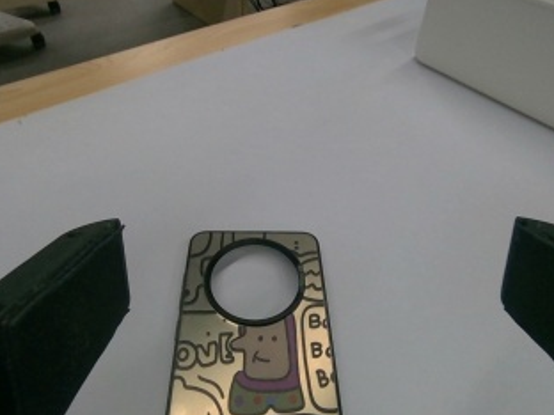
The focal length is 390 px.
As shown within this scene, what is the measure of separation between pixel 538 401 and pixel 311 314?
0.394ft

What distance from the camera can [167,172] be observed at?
284 mm

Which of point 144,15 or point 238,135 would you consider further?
point 144,15

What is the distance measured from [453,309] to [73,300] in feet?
0.70

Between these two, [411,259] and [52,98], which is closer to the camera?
[411,259]

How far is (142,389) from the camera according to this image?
0.18m

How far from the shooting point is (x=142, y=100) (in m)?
0.34

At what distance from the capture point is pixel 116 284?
3.19 inches

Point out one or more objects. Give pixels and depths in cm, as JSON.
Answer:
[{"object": "phone case", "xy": [256, 341], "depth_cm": 19.3}]

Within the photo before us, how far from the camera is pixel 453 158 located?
315 mm

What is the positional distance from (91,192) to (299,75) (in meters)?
0.23

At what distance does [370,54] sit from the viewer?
1.406 ft

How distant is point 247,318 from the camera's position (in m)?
0.21

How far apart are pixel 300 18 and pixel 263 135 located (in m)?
0.29

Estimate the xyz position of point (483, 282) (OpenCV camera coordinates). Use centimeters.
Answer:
(12.7, 4.7, 23.8)

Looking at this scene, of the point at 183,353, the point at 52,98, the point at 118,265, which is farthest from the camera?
the point at 52,98

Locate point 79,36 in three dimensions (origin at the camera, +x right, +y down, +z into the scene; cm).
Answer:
(-85.3, -73.8, 164.1)

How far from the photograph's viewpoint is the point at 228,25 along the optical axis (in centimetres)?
50.1
